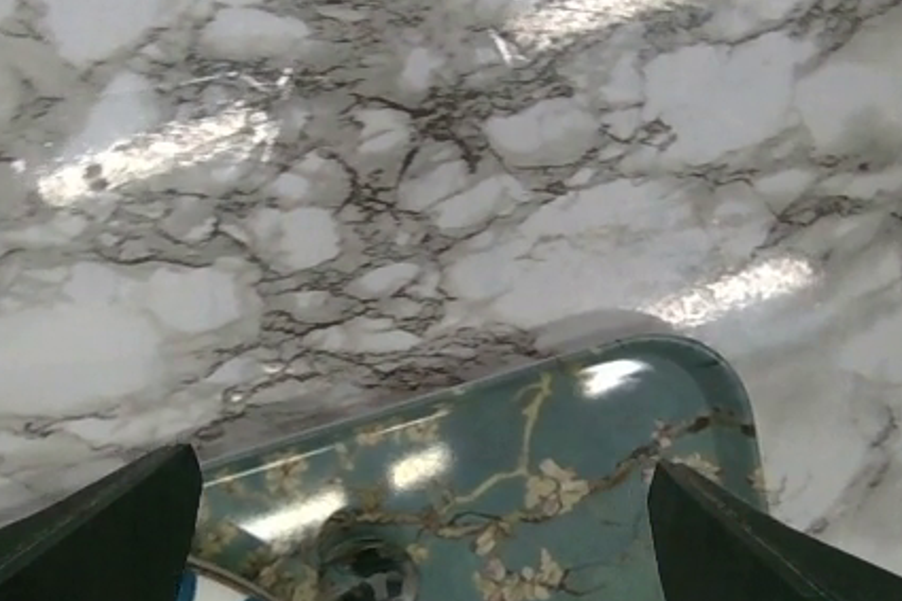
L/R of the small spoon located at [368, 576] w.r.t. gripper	left
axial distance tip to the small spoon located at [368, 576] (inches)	2.0
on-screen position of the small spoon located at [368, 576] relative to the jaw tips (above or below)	below
